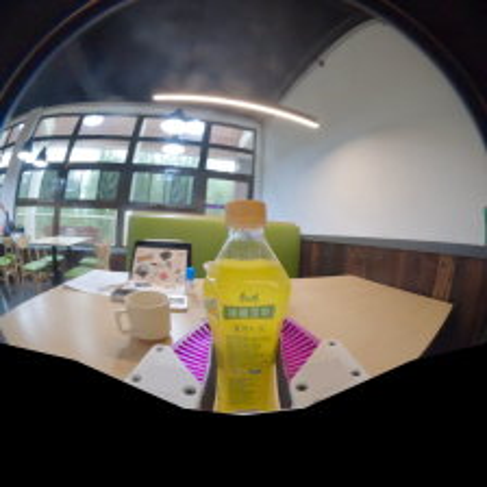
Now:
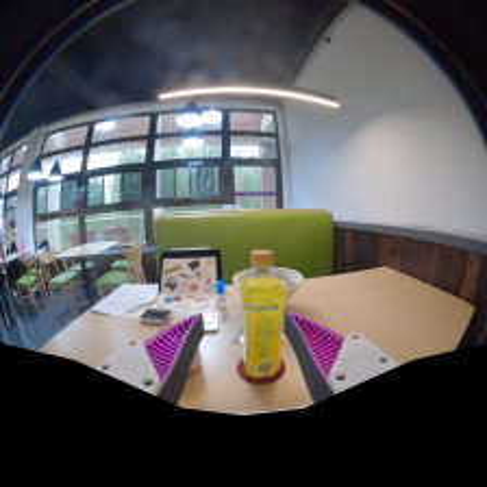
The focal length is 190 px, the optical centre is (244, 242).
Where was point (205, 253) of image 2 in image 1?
[177, 245]
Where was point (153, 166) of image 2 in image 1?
[131, 168]
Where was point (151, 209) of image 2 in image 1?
[123, 211]
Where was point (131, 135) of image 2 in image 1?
[116, 134]
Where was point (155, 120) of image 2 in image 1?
[140, 123]
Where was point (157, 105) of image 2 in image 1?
[146, 107]
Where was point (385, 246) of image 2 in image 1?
[351, 256]
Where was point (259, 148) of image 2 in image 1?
[235, 164]
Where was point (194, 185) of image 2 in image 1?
[168, 193]
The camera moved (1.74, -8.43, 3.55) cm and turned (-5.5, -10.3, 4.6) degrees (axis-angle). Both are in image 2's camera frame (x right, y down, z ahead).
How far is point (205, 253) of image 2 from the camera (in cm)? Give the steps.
Match in image 1: (177, 245)
Lens distortion: small
With the camera's turn undone = (177, 245) rotated by (5.5, 10.3, -4.6) degrees = (213, 231)
Disparity in y = 231 - 253 = -22 px
Pixels from centre = 231 - 242 = -11 px
Depth = (focal length * move down - pixels from centre * move ahead) / disparity = (190 * (-8.43) - (-11) * 3.55) / (-22) = (-1601.7 - (-39.05)) / (-22) = -1562.65 / (-22) = 71.0 cm
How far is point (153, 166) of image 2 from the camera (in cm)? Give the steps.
Match in image 1: (131, 168)
Lens distortion: too large to triangulate
Depth ≈ 272.6 cm
